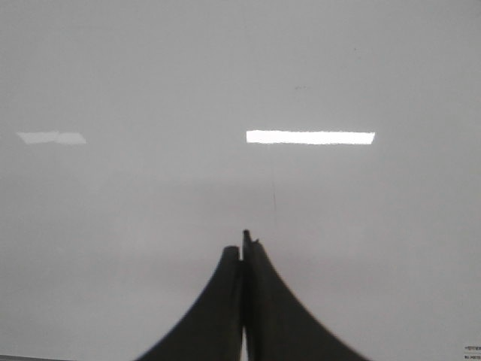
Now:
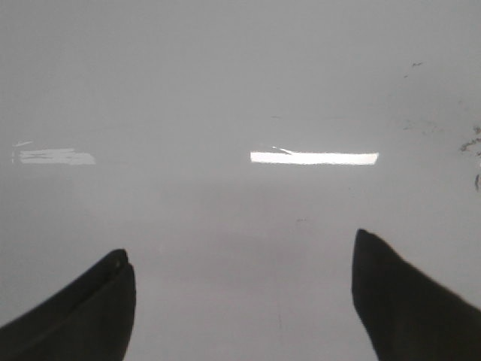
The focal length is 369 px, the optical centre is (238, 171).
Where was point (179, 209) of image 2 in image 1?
[160, 80]
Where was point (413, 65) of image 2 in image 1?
out of view
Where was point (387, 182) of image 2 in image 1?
[399, 37]
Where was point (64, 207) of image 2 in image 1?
[29, 81]
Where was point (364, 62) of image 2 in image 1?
out of view
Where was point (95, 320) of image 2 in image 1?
on the gripper
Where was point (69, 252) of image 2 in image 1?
[36, 133]
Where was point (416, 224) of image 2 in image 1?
[431, 85]
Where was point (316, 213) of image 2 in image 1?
[317, 77]
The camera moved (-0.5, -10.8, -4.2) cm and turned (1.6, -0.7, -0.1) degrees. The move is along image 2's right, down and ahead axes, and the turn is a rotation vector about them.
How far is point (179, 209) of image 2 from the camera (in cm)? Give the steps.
Match in image 1: (160, 80)
Lens distortion: small
Without the rotation = (160, 80) rotated by (-1.6, 0.7, 0.1) degrees = (165, 91)
Shift in y = 91 - 209 = -118 px
Pixels from centre = 91 - 171 = -80 px
Depth = (focal length * move down - pixels from centre * move ahead) / shift = (369 * (-10.8) - (-80) * (-4.2)) / (-118) = (-3985.2 - 336) / (-118) = -4321.2 / (-118) = 36.6 cm
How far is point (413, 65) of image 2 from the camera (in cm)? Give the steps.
Match in image 1: out of view, so can't triangulate
Depth ≈ 34.0 cm
